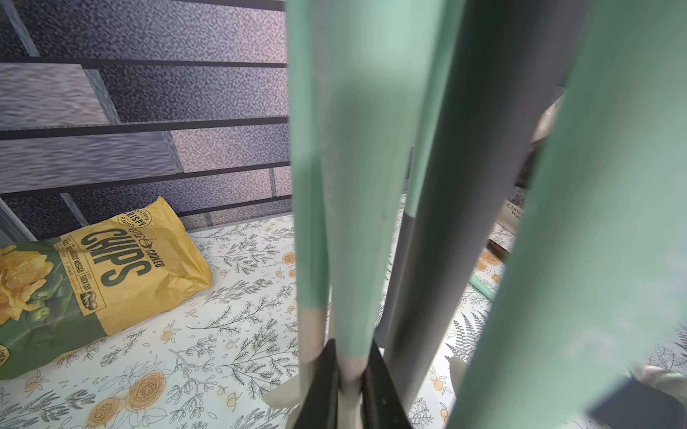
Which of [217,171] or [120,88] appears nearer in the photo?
[120,88]

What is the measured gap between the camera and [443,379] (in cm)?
32.5

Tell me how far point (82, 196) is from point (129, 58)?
255mm

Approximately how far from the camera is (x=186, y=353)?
330 mm

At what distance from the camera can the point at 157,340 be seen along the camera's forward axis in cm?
34.1

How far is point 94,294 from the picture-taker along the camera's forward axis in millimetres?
310

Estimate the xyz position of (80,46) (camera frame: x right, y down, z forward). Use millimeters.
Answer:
(-379, -221, 341)

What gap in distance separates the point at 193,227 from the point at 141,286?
8.84 inches

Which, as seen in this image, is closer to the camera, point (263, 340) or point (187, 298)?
point (263, 340)

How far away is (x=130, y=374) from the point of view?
0.31 meters

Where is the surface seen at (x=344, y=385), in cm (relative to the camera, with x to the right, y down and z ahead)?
(-0.1, 5.2, 7.8)

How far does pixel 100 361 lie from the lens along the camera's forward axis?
31.6 cm

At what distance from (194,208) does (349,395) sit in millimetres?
563

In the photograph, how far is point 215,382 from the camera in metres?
0.31

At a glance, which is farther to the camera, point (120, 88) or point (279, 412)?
point (120, 88)

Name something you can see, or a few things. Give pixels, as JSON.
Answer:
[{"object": "mint-handled utensil", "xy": [352, 222]}]

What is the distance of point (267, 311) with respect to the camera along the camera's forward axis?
386 mm

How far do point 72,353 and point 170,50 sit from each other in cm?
42.4
